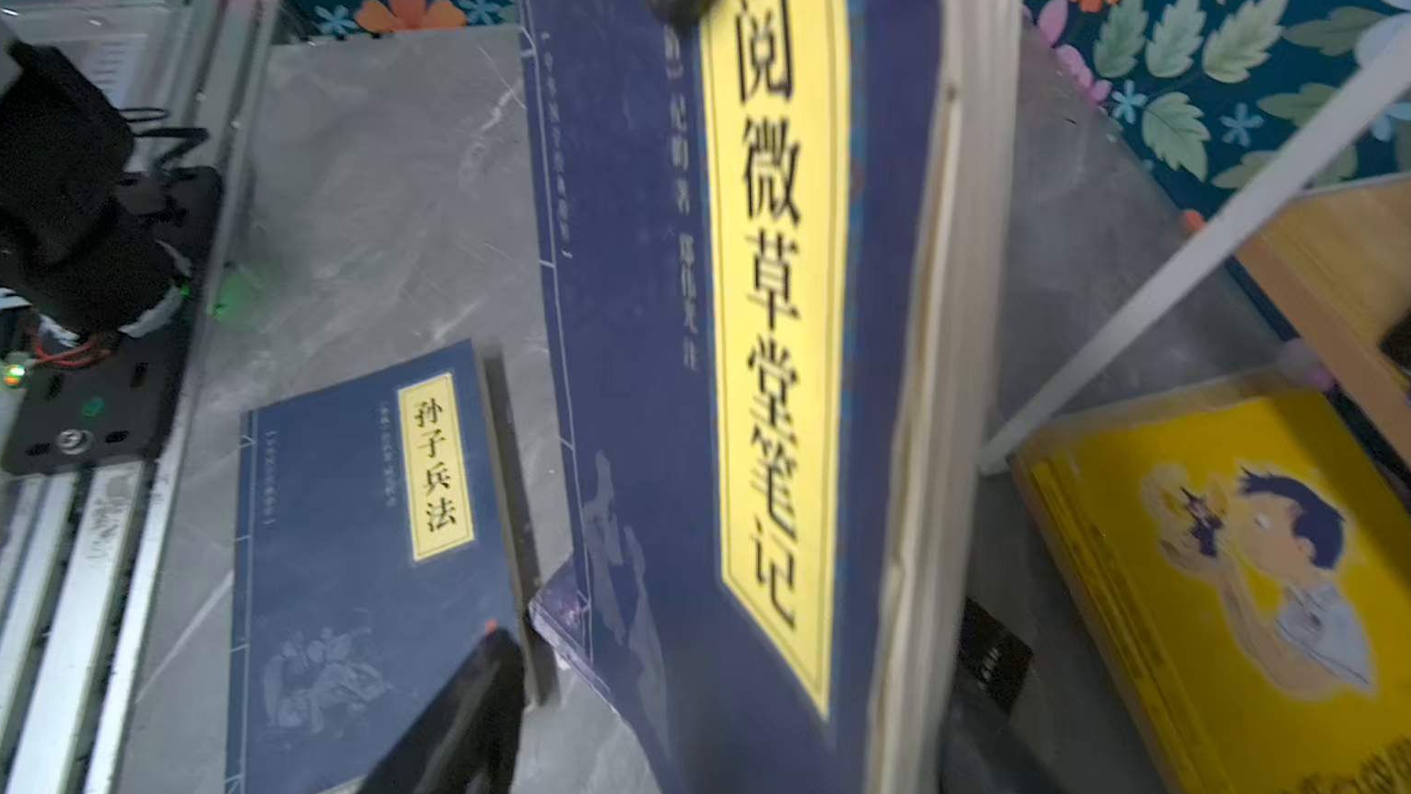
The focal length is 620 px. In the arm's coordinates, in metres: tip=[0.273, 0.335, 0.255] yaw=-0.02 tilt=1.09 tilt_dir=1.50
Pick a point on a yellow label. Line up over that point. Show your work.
Yellow label: at (779, 15)
Where the gripper would land: (637, 741)
Gap right in the image ≈ 0.003 m
Gap up in the image ≈ 0.056 m
Image right, in the arm's axes = (cos(yaw), sin(yaw)) = (cos(-0.02), sin(-0.02)) = (1.000, -0.020)
Image up, in the arm's axes = (-sin(yaw), cos(yaw)) = (0.020, 1.000)
Move = gap right × image right + gap up × image up = 0.003 × (1.000, -0.020) + 0.056 × (0.020, 1.000) = (0.004, 0.056) m
Target = tip + move = (0.273, 0.335) + (0.004, 0.056) = (0.277, 0.391) m
Length of the move = √(0.004² + 0.056²) = 0.056 m
Lined up before the move (within 0.02 m)? 0.056 ≥ 0.02, so no
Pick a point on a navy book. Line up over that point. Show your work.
Navy book: at (371, 555)
Where the gripper would land: (637, 741)
Gap right in the image ≈ -0.139 m
Gap up in the image ≈ 0.073 m
Image right, in the arm's axes = (cos(yaw), sin(yaw)) = (cos(-0.02), sin(-0.02)) = (1.000, -0.020)
Image up, in the arm's axes = (-sin(yaw), cos(yaw)) = (0.020, 1.000)
Move = gap right × image right + gap up × image up = -0.139 × (1.000, -0.020) + 0.073 × (0.020, 1.000) = (-0.138, 0.076) m
Target = tip + move = (0.273, 0.335) + (-0.138, 0.076) = (0.135, 0.411) m
Length of the move = √((-0.138)² + 0.076²) = 0.158 m
Lined up before the move (within 0.02 m)? 0.158 ≥ 0.02, so no
